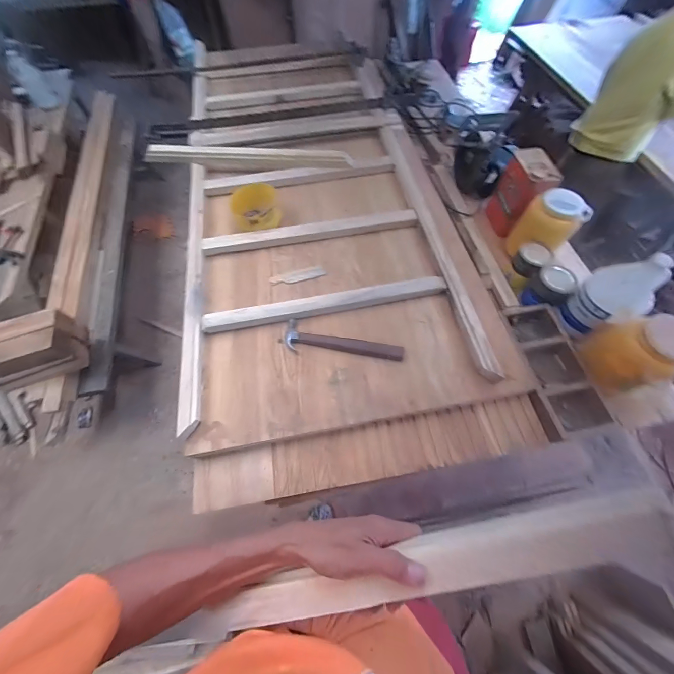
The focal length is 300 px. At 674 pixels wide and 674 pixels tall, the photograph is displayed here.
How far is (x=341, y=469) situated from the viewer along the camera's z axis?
0.749 metres

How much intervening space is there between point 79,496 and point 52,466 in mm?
253

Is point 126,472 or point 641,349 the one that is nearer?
point 641,349

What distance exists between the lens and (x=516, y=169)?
1.085 metres

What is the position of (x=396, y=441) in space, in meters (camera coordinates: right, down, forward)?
(0.153, 0.270, 0.778)

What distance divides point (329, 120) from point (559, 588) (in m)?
2.402

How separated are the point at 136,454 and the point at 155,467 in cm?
14.2

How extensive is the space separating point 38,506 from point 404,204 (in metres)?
2.407

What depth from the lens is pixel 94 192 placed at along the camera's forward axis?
205.2cm

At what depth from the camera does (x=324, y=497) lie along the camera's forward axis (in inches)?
52.36

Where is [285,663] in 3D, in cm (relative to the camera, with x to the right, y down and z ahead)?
(-5.2, 33.4, 30.9)

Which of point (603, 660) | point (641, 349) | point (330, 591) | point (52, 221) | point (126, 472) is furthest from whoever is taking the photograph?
point (52, 221)

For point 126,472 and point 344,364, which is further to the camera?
point 126,472

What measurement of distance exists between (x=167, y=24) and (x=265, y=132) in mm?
1195

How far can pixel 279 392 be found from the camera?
79.2 centimetres

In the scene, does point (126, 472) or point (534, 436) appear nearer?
point (534, 436)

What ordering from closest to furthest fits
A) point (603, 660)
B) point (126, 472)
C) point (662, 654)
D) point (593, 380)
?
point (593, 380)
point (662, 654)
point (603, 660)
point (126, 472)

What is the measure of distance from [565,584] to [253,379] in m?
1.785

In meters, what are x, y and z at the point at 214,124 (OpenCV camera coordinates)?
(-0.536, -0.928, 1.317)

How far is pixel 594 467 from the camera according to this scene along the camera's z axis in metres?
1.674

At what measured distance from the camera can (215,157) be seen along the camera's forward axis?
1219 mm

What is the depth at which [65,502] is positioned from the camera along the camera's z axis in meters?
1.639

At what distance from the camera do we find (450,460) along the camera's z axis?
759 millimetres
